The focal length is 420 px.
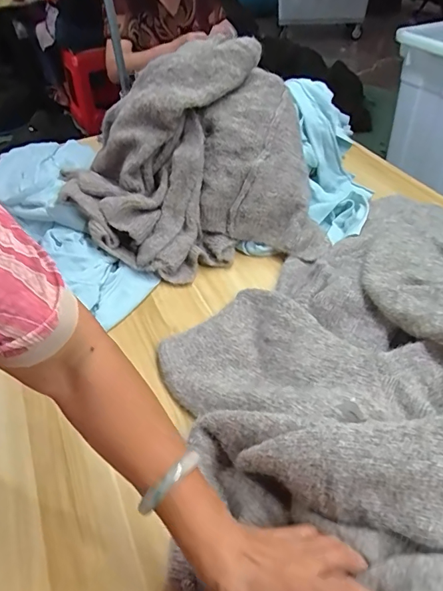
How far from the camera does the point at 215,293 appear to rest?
73.8 cm

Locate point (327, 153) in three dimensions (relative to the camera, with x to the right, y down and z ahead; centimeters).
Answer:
(22.3, -29.8, 88.1)

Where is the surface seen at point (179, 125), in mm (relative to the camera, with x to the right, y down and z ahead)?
(-77, -310, 764)

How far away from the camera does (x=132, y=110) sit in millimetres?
759

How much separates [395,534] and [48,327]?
344 millimetres

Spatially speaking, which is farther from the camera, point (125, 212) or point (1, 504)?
point (125, 212)

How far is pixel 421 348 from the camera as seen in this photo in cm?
51.2

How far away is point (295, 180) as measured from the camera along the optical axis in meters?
0.777

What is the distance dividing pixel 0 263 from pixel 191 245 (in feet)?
1.630

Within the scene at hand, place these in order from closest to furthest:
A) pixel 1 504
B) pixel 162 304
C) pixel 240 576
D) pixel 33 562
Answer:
pixel 240 576, pixel 33 562, pixel 1 504, pixel 162 304

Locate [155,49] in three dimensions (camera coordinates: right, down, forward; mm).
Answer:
(-195, -733, 1250)

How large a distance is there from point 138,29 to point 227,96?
691 mm

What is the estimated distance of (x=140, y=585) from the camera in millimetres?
438

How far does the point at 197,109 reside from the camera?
2.515ft

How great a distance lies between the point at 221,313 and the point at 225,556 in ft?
1.228

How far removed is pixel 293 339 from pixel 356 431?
0.654ft

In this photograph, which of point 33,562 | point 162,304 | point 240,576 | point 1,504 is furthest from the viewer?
point 162,304

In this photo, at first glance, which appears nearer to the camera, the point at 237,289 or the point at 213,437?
the point at 213,437

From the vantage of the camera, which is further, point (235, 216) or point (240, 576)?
point (235, 216)

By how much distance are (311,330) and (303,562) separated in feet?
0.990

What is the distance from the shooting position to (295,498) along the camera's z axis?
1.461ft

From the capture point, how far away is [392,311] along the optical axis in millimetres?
562

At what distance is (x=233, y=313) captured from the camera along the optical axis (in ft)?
2.234
